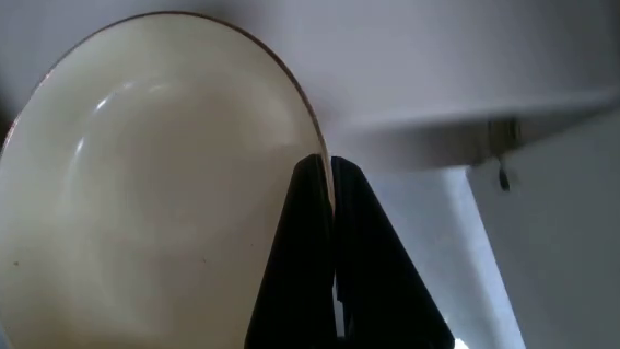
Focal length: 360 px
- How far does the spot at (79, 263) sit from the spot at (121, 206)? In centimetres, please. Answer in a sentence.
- It comes to 3.0 cm.
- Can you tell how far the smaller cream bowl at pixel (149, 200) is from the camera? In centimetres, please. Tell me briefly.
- Close to 15.1 cm.
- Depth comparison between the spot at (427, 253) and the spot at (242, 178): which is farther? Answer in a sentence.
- The spot at (427, 253) is further away.
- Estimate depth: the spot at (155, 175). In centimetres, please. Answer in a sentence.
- That's 15.1 cm.
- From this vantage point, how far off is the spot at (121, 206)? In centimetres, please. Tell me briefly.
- 15.2 cm or so.
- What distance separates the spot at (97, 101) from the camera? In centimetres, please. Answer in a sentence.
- The spot at (97, 101) sits about 15.1 cm away.
